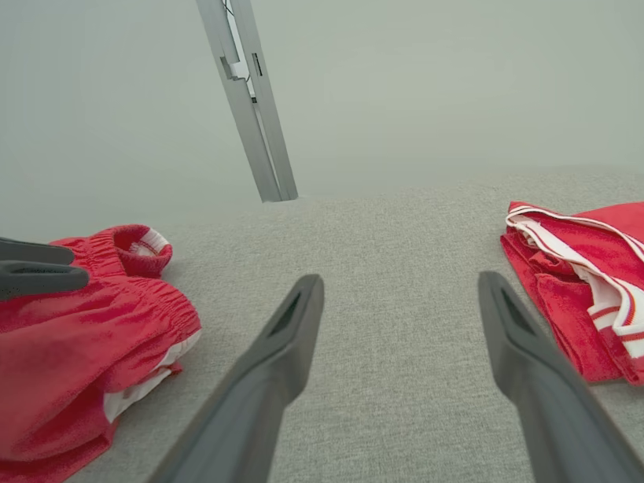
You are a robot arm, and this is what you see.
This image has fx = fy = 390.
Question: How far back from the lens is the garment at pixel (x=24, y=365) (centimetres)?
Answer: 20.2 cm

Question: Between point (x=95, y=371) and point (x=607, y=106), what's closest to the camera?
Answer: point (x=95, y=371)

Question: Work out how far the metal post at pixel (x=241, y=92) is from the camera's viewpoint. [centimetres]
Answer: 70.6 cm

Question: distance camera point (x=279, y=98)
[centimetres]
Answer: 70.6 cm

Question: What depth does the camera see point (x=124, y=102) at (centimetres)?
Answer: 73.5 cm

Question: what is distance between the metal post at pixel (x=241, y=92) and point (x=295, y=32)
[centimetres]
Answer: 13.7 cm

